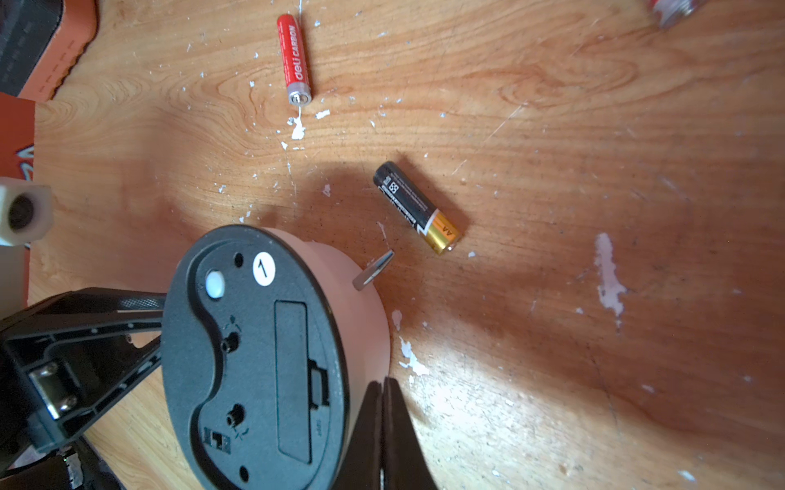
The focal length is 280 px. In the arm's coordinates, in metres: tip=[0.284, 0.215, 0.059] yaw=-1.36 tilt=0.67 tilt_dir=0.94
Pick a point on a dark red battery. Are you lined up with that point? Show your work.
Dark red battery: pixel (292, 50)
Going straight down, the gripper lands at: (429, 351)
Offset right in the image ~ -0.078 m
Offset up in the image ~ 0.155 m
Image right, in the arm's axes = (cos(yaw), sin(yaw)) = (cos(-1.36), sin(-1.36)) = (0.209, -0.978)
Image up, in the arm's axes = (-sin(yaw), cos(yaw)) = (0.978, 0.209)
Move = offset right * image right + offset up * image up = -0.078 * (0.209, -0.978) + 0.155 * (0.978, 0.209) = (0.135, 0.109) m
New position = tip + move = (0.284, 0.215) + (0.135, 0.109) = (0.419, 0.324) m
Distance to move = sqrt(0.135**2 + 0.109**2) = 0.174 m
Lined up (within 0.02 m)? 0.174 >= 0.02, so no
